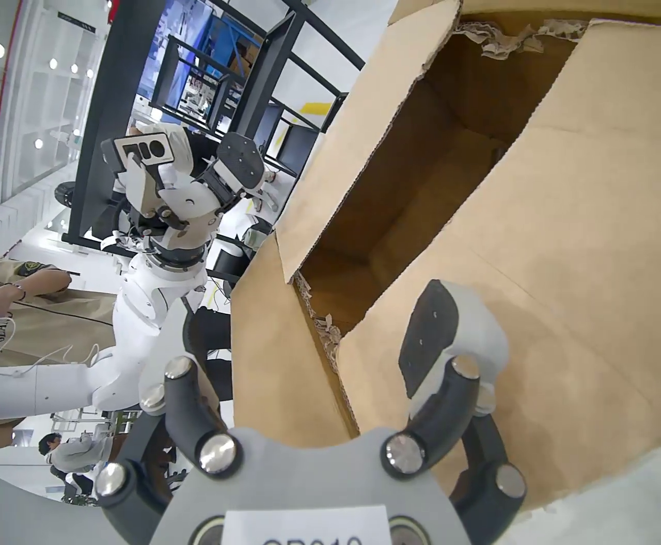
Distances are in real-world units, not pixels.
- range the spot at (414,427) to the spot at (156,273): 35.1 centimetres
- range the spot at (421,337) to the spot at (402,220): 29.0 centimetres
- range the spot at (148,407) to the spot at (199,257): 28.2 centimetres
- nearer of the spot at (199,257) and the spot at (421,337): the spot at (421,337)
